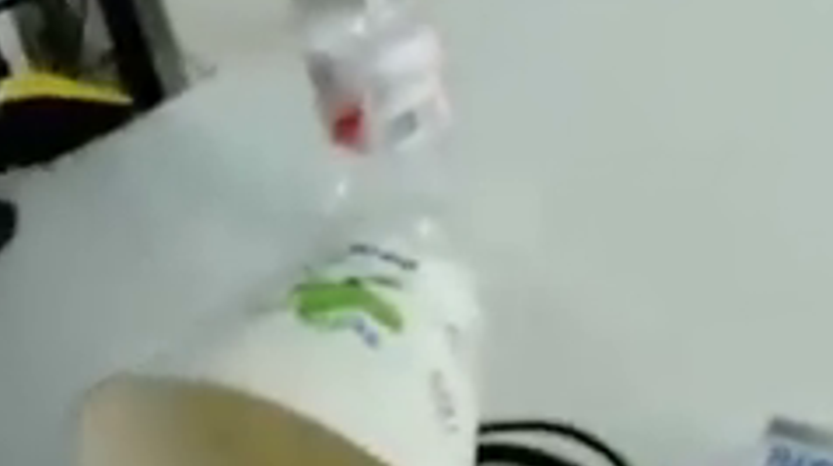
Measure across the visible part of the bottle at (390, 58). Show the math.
Physical span ~ 5.7 cm
Edges: (308, 71), (439, 51)
Span in the image = sqrt((439 - 308)**2 + (71 - 51)**2) = 133 px
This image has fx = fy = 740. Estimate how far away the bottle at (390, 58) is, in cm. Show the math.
Distance = focal length * physical span / span in the image = 740 * 5.7 / 133 = 31.7 cm
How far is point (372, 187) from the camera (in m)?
0.341
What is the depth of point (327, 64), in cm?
30.8
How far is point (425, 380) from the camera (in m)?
0.123
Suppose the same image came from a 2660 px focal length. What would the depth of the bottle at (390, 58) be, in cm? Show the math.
Distance = focal length * physical span / span in the image = 2660 * 5.7 / 133 = 114.0 cm
